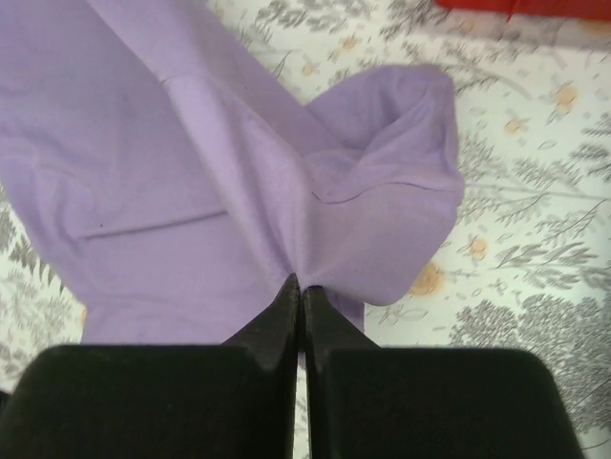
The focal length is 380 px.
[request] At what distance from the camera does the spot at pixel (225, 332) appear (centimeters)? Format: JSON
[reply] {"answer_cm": 35.3}
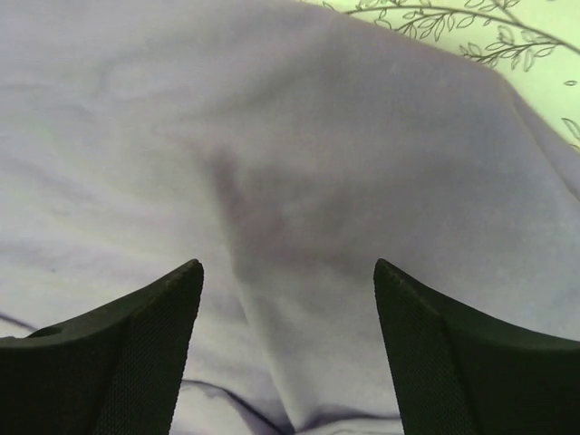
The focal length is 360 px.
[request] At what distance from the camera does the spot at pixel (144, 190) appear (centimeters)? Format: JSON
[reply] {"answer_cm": 18.8}
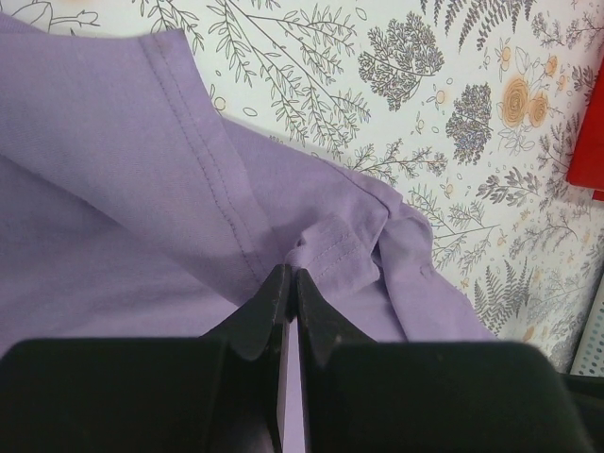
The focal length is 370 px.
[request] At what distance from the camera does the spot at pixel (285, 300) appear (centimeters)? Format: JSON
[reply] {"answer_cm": 10.7}
